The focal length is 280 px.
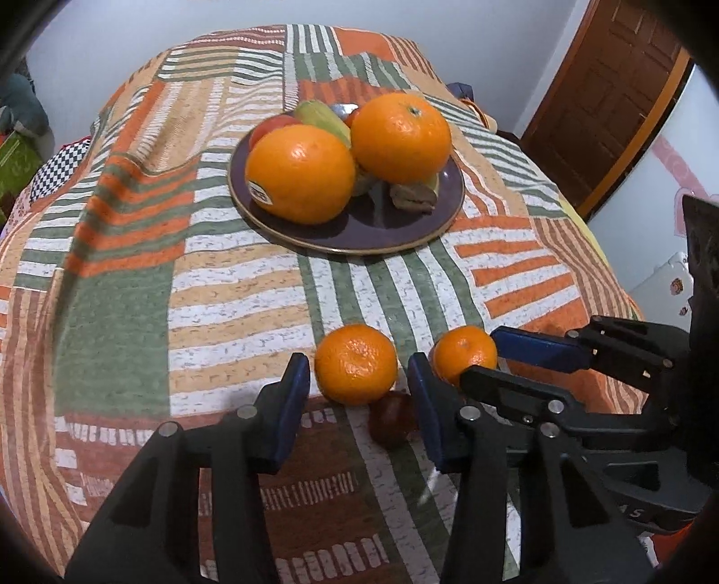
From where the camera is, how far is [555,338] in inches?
4.57

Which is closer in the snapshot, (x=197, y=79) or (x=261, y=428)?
(x=261, y=428)

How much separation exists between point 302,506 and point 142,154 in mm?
297

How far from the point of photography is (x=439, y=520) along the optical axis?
0.302 feet

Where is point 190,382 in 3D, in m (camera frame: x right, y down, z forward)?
(-0.089, 0.048, 0.118)

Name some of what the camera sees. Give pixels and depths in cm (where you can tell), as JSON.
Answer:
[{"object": "panelled wooden door", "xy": [606, 98]}, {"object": "striped patchwork cloth", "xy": [224, 293], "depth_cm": 14.8}]

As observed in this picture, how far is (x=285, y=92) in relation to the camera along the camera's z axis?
275mm

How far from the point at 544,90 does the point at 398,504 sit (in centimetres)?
237.9

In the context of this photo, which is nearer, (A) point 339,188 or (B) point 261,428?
(B) point 261,428

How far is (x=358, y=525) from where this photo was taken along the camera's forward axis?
0.091m

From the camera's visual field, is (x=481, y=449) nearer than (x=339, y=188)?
Yes

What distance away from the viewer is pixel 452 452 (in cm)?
6.3

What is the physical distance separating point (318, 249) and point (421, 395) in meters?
0.105

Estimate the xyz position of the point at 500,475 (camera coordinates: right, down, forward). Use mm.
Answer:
(33, 44, 49)

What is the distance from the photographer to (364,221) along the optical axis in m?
0.190

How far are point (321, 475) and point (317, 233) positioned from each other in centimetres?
14.0

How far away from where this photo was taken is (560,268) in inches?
7.91

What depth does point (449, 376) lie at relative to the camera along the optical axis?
129mm
